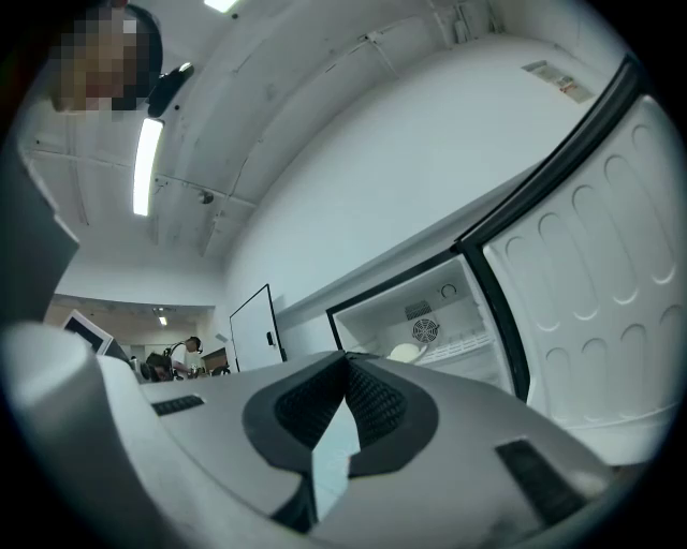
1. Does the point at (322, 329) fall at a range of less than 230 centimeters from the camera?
yep
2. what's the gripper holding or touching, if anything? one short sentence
The gripper doesn't appear to be holding anything.
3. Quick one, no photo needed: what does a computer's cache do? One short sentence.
It keeps frequently used data close at hand so it can be accessed faster.
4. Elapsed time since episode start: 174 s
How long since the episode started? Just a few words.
174 seconds
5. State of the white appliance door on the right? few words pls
Wide open
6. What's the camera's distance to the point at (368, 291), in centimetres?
41 centimeters
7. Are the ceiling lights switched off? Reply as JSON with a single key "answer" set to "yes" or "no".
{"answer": "no"}
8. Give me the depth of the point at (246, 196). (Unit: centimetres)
194 centimeters
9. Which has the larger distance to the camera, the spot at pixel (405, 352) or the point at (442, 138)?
the point at (442, 138)
